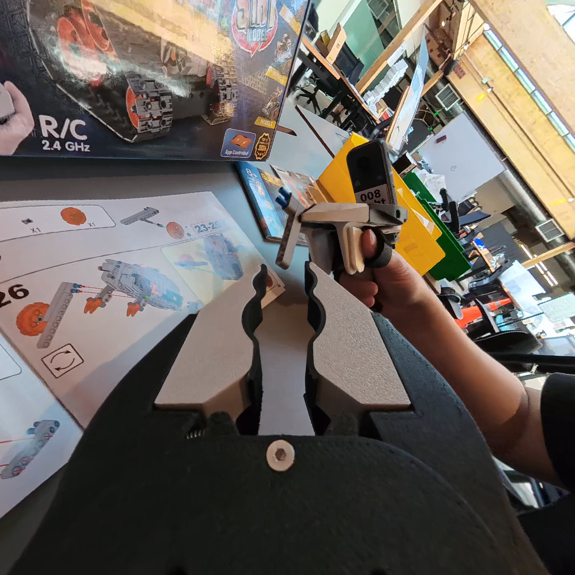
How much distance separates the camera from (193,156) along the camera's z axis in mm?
217

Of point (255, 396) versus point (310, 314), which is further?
point (255, 396)

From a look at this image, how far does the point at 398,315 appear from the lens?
28.2 centimetres

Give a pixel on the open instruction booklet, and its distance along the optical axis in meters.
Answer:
[130, 267], 0.152 meters

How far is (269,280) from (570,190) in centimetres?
782.6

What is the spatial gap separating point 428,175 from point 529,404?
1.688 meters

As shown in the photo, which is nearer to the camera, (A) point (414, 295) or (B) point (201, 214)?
(B) point (201, 214)

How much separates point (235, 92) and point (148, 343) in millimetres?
224

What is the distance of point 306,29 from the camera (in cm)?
213.7

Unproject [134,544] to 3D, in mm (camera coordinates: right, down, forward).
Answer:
(-25, 42, 40)

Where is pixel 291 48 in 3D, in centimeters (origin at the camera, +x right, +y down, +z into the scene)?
(0.4, -24.7, 25.0)

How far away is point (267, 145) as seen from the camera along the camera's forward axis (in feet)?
0.999

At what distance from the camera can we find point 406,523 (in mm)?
41

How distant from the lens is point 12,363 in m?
0.100

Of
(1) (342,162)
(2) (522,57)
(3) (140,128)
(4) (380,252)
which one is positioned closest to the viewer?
(3) (140,128)

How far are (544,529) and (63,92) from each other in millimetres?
477

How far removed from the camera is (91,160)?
0.584 ft

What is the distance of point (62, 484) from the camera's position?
0.166 feet
